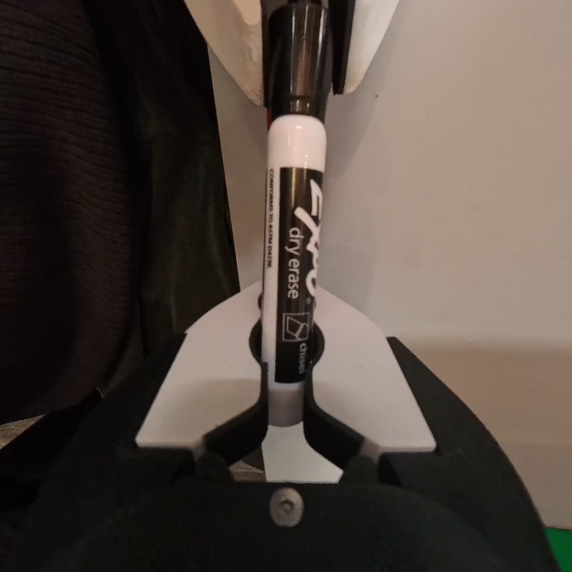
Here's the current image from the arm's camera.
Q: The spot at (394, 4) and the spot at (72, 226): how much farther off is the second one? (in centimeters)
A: 11.2 cm
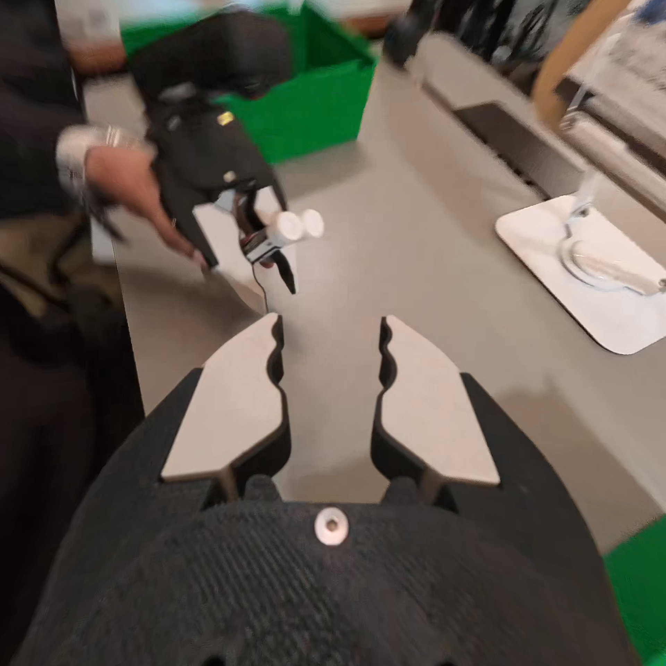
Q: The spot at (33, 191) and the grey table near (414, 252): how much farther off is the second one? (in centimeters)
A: 13.2 cm
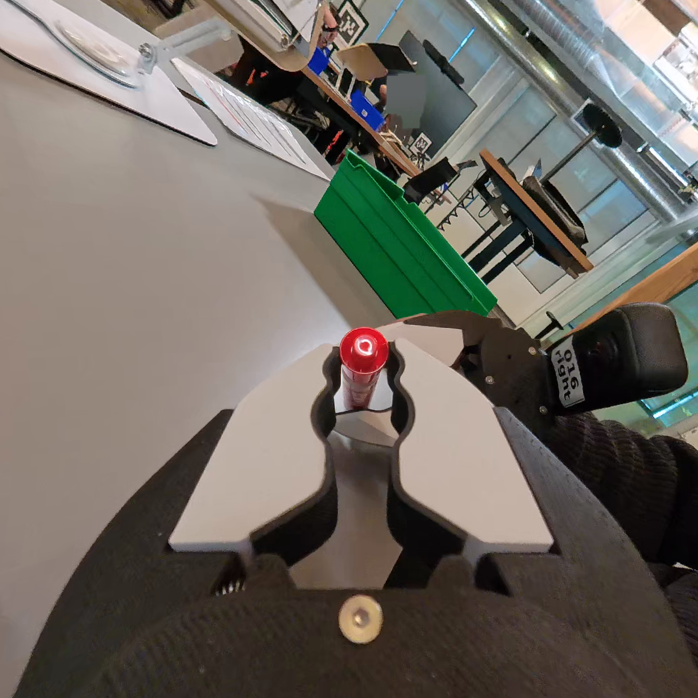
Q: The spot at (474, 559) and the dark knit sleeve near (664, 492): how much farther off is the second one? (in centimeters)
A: 23.4 cm
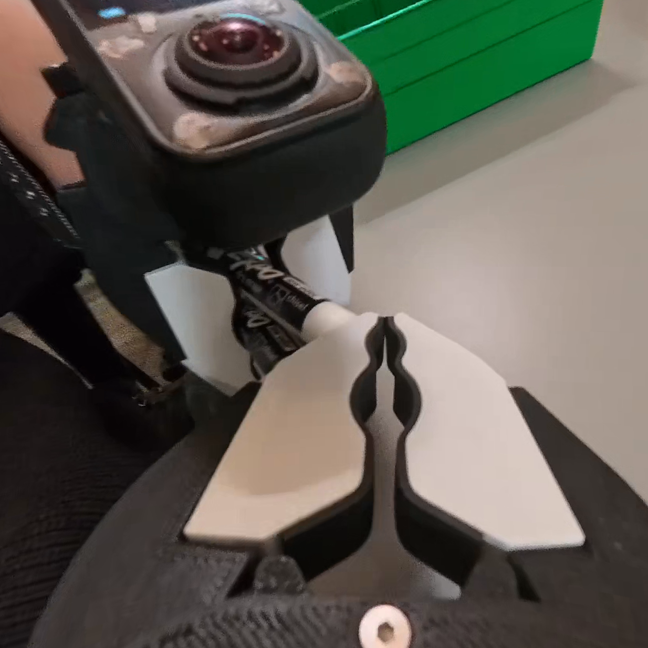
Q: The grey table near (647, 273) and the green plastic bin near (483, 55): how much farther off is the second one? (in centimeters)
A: 14.1 cm
